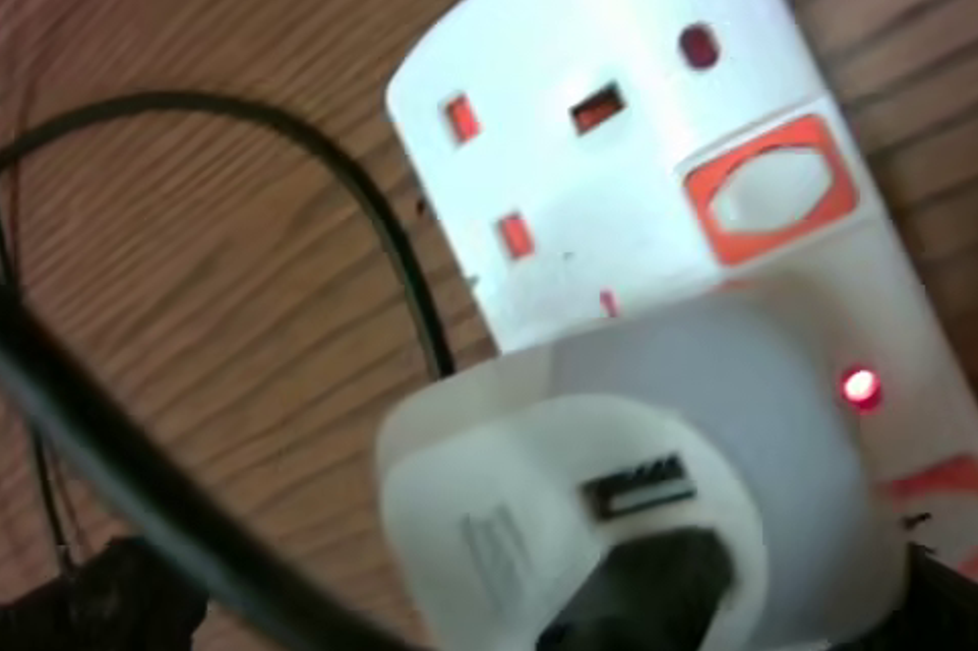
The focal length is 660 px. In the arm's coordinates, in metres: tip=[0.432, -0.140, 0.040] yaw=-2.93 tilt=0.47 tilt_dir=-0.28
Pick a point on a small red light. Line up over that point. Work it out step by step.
Small red light: at (863, 385)
Where the gripper would land: (527, 565)
Gap right in the image: about 0.041 m
Gap up in the image: about 0.025 m
Image right, in the arm's axes = (cos(yaw), sin(yaw)) = (cos(-2.93), sin(-2.93)) = (-0.978, -0.210)
Image up, in the arm's axes = (-sin(yaw), cos(yaw)) = (0.210, -0.978)
Move = gap right * image right + gap up * image up = 0.041 * (-0.978, -0.210) + 0.025 * (0.210, -0.978) = (-0.035, -0.033) m
Target = tip + move = (0.432, -0.140) + (-0.035, -0.033) = (0.397, -0.173) m
Distance to move = sqrt((-0.035)^2 + (-0.033)^2) = 0.048 m
Lined up to begin with (within 0.02 m)? 0.048 >= 0.02, so no
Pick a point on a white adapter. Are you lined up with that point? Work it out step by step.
White adapter: at (574, 448)
Where the gripper would land: (527, 565)
Gap right in the image: about 0.010 m
Gap up in the image: about 0.023 m
Image right, in the arm's axes = (cos(yaw), sin(yaw)) = (cos(-2.93), sin(-2.93)) = (-0.978, -0.210)
Image up, in the arm's axes = (-sin(yaw), cos(yaw)) = (0.210, -0.978)
Move = gap right * image right + gap up * image up = 0.010 * (-0.978, -0.210) + 0.023 * (0.210, -0.978) = (-0.005, -0.025) m
Target = tip + move = (0.432, -0.140) + (-0.005, -0.025) = (0.427, -0.165) m
Distance to move = sqrt((-0.005)^2 + (-0.025)^2) = 0.025 m
Lined up (within 0.02 m)? 0.025 >= 0.02, so no
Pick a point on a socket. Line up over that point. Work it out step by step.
Socket: at (598, 143)
Where the gripper would land: (527, 565)
Gap right in the image: about 0.000 m
Gap up in the image: about 0.059 m
Image right, in the arm's axes = (cos(yaw), sin(yaw)) = (cos(-2.93), sin(-2.93)) = (-0.978, -0.210)
Image up, in the arm's axes = (-sin(yaw), cos(yaw)) = (0.210, -0.978)
Move = gap right * image right + gap up * image up = 0.000 * (-0.978, -0.210) + 0.059 * (0.210, -0.978) = (0.012, -0.058) m
Target = tip + move = (0.432, -0.140) + (0.012, -0.058) = (0.444, -0.198) m
Distance to move = sqrt(0.012^2 + (-0.058)^2) = 0.059 m
Lined up to begin with (within 0.02 m)? 0.059 >= 0.02, so no
